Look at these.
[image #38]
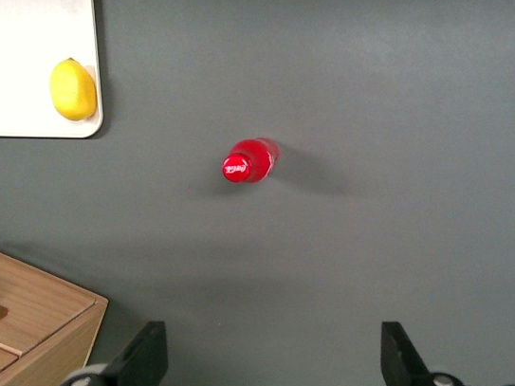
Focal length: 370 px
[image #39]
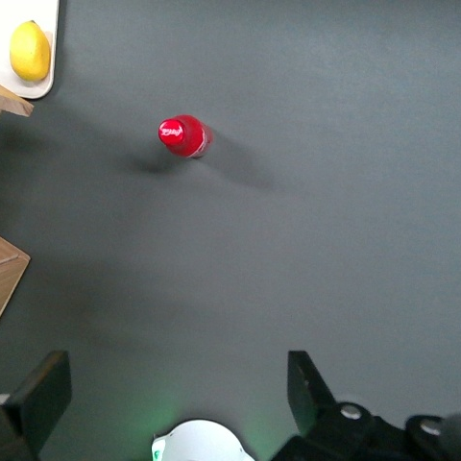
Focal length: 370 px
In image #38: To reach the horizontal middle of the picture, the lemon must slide right.
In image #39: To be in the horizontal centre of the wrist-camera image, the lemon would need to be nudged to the right.
